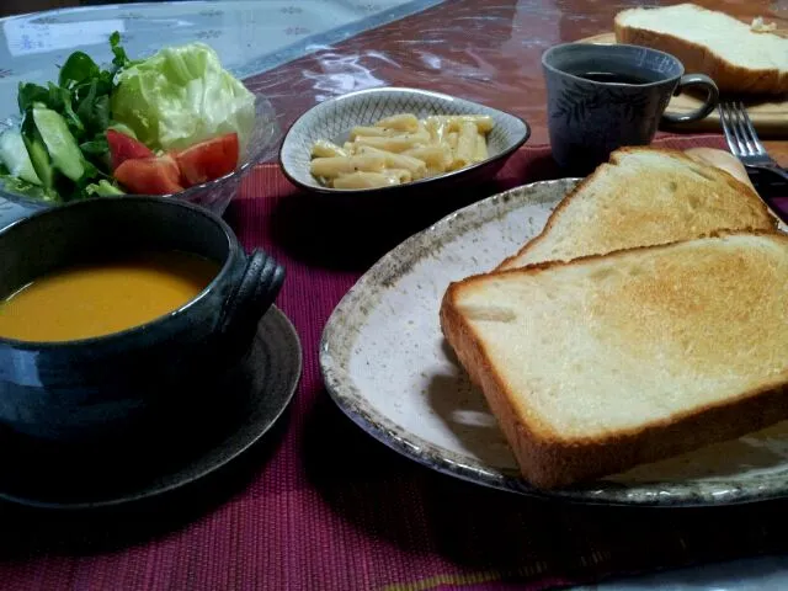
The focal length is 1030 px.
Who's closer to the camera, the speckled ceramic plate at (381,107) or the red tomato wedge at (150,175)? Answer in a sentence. Of the speckled ceramic plate at (381,107) and the red tomato wedge at (150,175), the lower depth value goes to the red tomato wedge.
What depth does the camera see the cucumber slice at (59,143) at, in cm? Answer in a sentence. The z-distance from the camera to the cucumber slice at (59,143) is 55.6 cm.
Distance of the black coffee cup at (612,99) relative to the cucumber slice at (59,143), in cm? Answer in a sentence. Taking depth into account, the cucumber slice at (59,143) and the black coffee cup at (612,99) are 30.5 cm apart.
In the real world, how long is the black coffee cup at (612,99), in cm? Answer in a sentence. In the real world, the longest dimension of the black coffee cup at (612,99) is about 9.5 cm.
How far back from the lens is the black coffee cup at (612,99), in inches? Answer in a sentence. The distance between the lens and the black coffee cup at (612,99) is 22.5 in.
